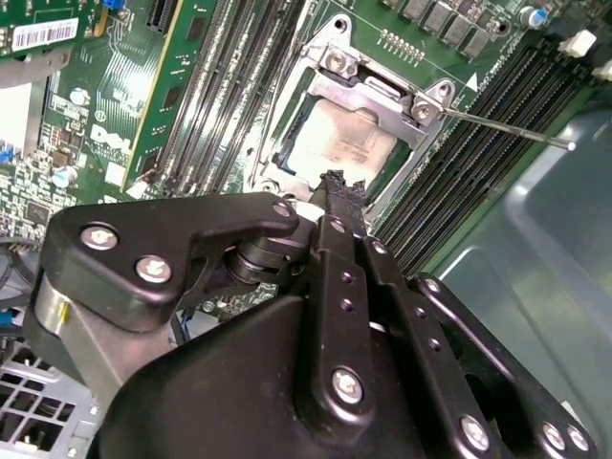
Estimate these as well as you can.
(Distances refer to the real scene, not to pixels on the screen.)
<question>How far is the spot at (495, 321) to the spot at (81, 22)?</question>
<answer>21.2 centimeters</answer>
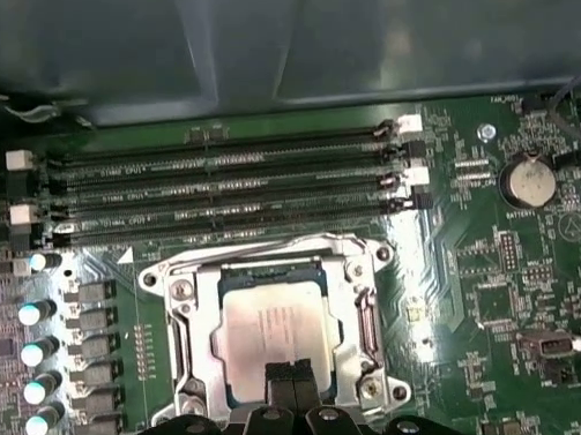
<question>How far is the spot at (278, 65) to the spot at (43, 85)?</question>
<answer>7.6 centimeters</answer>
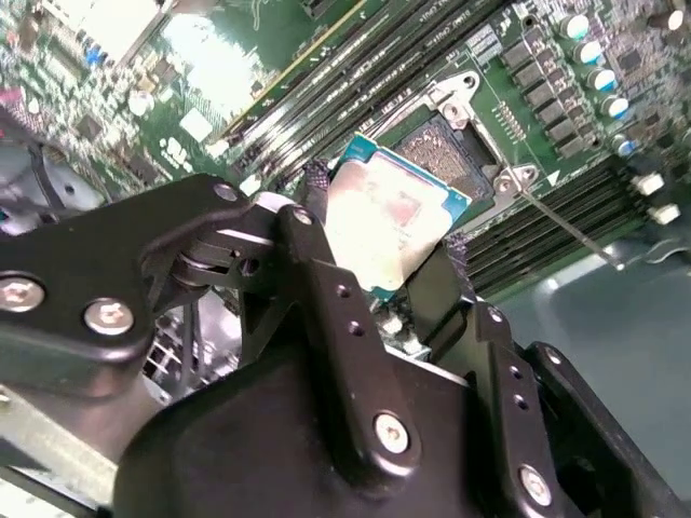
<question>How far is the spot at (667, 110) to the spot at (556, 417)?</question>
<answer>16.8 centimeters</answer>
